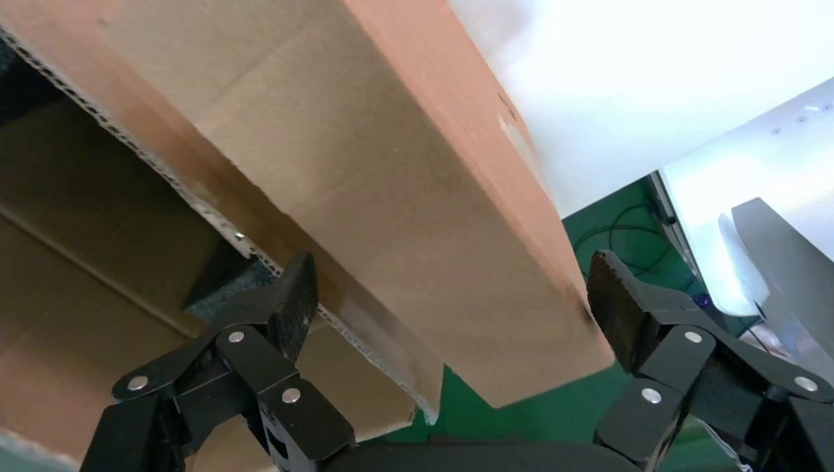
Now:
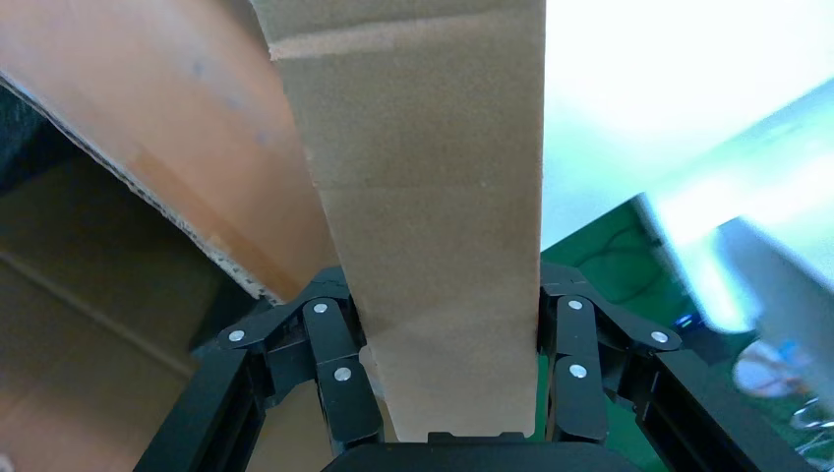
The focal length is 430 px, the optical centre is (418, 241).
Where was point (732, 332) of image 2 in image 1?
[735, 315]
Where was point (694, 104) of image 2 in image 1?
[732, 73]
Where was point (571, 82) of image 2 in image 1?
[598, 42]
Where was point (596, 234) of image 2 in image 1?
[606, 209]
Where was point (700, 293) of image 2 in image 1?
[708, 274]
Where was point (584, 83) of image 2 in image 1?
[612, 43]
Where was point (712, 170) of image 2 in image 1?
[734, 148]
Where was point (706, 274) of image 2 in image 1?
[716, 256]
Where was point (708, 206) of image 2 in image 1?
[726, 186]
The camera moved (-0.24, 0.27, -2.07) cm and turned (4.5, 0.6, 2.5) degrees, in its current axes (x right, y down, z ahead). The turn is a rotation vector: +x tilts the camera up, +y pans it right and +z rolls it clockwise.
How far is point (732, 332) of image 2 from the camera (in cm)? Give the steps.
Match in image 1: (735, 315)
Lens distortion: small
Corrected for the turn = (735, 315) rotated by (-4.5, -0.6, -2.5) degrees = (737, 336)
Parallax in x = 737 - 732 = 5 px, too small to triangulate
Depth ≈ 100.5 cm
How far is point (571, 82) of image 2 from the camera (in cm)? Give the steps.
Match in image 1: (598, 42)
Lens distortion: small
Corrected for the turn = (598, 42) rotated by (-4.5, -0.6, -2.5) degrees = (579, 75)
Parallax in x = 579 - 571 = 8 px, too small to triangulate
Depth ≈ 32.4 cm
